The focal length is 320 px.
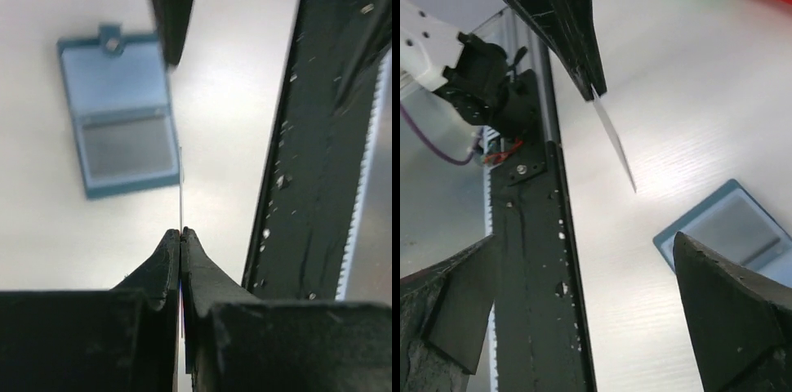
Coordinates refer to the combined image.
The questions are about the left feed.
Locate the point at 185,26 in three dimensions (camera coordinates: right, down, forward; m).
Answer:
(-0.006, -0.085, 0.158)

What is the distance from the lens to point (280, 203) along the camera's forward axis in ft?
1.260

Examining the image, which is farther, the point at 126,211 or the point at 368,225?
the point at 368,225

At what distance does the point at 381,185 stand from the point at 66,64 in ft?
1.308

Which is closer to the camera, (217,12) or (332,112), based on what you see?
(217,12)

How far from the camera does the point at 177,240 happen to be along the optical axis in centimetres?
12.7

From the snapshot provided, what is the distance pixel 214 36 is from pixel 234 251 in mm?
242

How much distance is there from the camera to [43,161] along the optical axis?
31.0 centimetres

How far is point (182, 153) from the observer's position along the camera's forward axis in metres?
0.348

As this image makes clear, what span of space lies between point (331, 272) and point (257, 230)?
0.115 m

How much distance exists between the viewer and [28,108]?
302mm

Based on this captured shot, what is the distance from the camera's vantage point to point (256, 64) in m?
0.364

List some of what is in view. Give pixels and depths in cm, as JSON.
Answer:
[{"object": "thin card", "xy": [181, 185], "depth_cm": 35.1}]

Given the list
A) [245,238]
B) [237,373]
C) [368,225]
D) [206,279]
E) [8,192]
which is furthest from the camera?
[368,225]

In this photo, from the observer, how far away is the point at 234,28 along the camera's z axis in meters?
0.354

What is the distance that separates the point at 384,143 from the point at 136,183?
0.319m

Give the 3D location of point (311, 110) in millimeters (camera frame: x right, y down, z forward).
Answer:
(137, -101, 385)

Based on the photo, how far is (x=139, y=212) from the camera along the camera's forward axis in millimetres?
340
